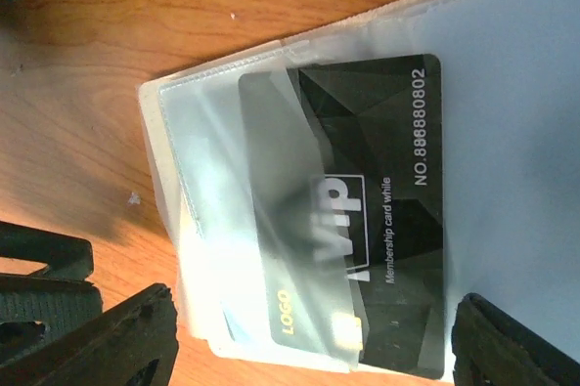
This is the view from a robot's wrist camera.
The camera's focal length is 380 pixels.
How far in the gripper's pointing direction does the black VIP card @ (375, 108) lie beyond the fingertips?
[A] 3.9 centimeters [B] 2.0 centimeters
[B]
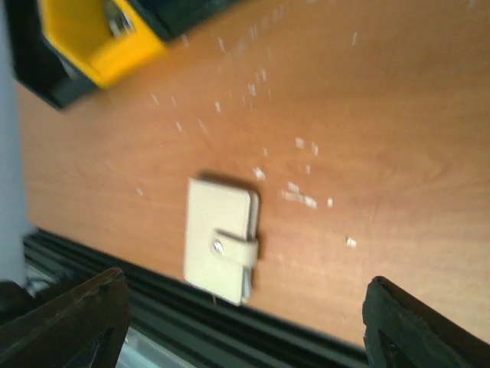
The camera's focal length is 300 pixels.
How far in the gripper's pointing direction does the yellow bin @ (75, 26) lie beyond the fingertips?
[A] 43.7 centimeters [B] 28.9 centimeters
[B]
